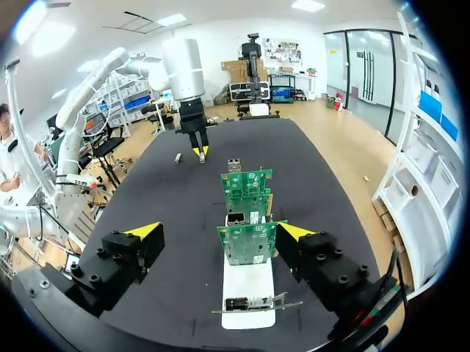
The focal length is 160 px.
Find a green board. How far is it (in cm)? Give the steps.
Pixel: (247, 194)
Opposite edges: (225, 199), (271, 195)
Apparent size = √((271 − 225)² + (199 − 195)²) = 46 px
Actual size ≈ 6.6 cm
Distance from the camera = focal length × actual size ÷ apparent size = 160 × 6.6 ÷ 46 = 23.0 cm
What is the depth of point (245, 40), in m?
2.582
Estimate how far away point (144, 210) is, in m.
0.352
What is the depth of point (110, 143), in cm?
164.1
